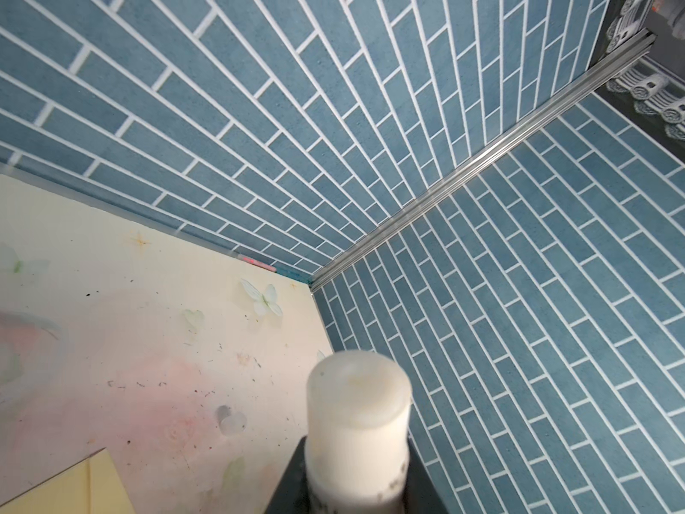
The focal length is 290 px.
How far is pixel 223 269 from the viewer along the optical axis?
0.579 metres

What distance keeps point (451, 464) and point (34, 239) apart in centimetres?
79.6

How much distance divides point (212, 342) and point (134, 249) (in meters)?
0.172

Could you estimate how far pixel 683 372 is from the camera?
0.473m

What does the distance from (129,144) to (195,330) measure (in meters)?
0.261

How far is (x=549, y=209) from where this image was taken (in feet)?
2.123

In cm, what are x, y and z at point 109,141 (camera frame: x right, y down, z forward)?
(-31.2, -14.3, 41.2)

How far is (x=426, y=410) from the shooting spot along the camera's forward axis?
2.171 feet

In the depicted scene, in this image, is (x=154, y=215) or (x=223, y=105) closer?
(x=223, y=105)

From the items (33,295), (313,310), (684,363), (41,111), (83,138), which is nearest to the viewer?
(33,295)

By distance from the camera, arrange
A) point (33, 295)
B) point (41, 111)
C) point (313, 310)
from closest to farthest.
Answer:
point (33, 295) < point (41, 111) < point (313, 310)

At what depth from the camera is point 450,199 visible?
30.27 inches

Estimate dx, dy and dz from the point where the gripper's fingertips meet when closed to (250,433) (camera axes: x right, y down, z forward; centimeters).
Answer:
(-14.0, 19.1, 33.2)

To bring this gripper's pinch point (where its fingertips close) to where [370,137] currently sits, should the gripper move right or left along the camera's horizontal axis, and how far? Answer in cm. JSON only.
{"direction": "right", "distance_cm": 5.2}

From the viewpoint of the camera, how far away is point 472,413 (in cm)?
61.2

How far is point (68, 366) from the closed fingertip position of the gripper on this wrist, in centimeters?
35.7

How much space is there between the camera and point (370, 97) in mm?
503

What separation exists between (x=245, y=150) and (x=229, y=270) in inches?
8.75

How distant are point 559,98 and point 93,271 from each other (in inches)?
37.12

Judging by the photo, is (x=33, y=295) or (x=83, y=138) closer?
(x=33, y=295)

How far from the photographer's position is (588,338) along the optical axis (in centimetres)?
55.0

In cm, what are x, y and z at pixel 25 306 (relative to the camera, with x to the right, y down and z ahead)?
(-32.3, 4.7, 30.2)

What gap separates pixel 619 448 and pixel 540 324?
0.234m

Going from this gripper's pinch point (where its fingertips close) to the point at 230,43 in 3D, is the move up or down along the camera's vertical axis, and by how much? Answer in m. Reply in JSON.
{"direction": "up", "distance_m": 0.300}

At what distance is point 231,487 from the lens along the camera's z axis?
0.355 m

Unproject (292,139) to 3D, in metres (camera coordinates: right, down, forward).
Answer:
(-0.085, -0.183, 0.510)

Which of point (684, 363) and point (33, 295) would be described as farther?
point (684, 363)
